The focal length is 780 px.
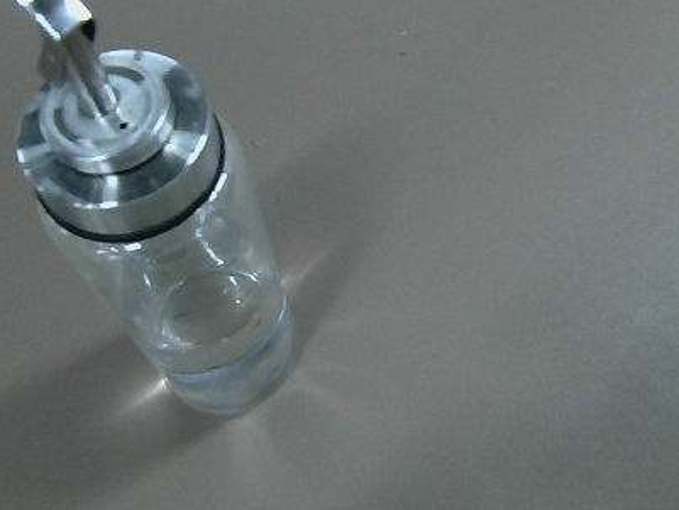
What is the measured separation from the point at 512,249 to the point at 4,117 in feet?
0.89

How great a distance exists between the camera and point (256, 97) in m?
0.41

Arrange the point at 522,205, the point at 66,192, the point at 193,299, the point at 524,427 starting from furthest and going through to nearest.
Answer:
the point at 522,205
the point at 524,427
the point at 193,299
the point at 66,192

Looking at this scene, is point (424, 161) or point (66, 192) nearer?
point (66, 192)

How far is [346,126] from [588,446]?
0.19 meters

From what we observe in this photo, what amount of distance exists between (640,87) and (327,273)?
0.19 metres

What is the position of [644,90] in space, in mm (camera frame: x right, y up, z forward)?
(157, 85, 399)

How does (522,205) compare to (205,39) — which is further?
(205,39)

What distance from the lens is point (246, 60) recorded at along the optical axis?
1.382 ft

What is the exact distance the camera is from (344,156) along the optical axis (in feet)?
1.28

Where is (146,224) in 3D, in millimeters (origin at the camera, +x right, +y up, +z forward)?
(-51, 8, 206)

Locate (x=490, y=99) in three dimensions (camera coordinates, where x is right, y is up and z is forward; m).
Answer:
(0.078, 0.081, 0.402)

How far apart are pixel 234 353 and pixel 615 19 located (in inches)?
11.13

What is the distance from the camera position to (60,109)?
0.20 metres

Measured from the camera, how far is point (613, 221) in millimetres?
368

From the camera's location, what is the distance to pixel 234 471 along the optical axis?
0.33 metres

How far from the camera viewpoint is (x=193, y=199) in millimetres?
210

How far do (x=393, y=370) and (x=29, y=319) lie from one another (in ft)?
0.55

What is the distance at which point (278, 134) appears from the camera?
0.40m

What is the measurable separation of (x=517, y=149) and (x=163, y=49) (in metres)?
0.20

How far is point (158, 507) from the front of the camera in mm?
323

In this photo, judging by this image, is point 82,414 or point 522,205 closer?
point 82,414

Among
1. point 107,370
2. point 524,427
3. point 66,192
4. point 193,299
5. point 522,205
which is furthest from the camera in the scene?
point 522,205
